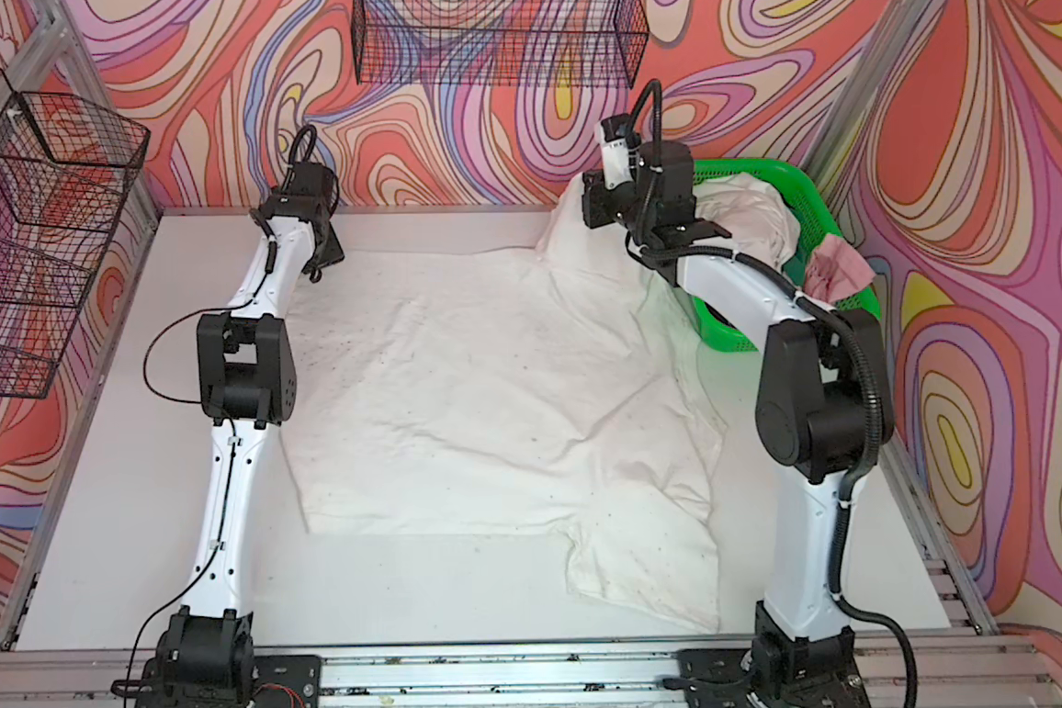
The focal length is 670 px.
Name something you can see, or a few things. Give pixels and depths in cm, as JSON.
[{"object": "aluminium frame", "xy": [801, 702], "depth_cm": 68.8}]
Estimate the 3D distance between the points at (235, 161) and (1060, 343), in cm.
117.8
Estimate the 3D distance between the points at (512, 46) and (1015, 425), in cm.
82.1
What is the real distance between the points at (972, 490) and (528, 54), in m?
0.85
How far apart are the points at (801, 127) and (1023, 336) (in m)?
0.51
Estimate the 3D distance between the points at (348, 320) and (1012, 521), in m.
0.91
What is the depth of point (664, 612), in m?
0.81
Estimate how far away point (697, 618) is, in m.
0.79
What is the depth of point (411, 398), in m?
0.99
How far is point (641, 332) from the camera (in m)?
1.06
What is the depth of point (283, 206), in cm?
88.1
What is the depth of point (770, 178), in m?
1.18
